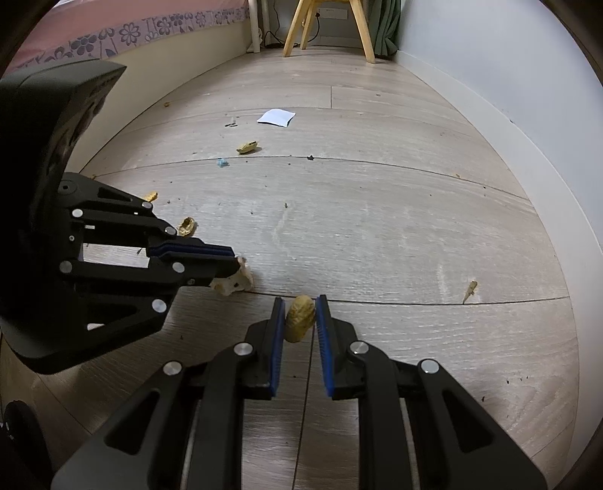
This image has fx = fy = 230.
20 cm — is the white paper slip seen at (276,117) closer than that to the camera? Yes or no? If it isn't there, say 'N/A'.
No.

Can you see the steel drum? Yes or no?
No.

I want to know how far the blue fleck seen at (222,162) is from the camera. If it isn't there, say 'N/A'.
Maybe 26.7 cm.

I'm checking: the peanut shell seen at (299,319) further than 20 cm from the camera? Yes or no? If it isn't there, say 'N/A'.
No.

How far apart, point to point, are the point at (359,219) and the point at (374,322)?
roughly 9.4 cm

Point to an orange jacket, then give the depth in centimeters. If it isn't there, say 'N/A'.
N/A

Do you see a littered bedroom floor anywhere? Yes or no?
Yes.

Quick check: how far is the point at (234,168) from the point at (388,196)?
roughly 17.7 cm

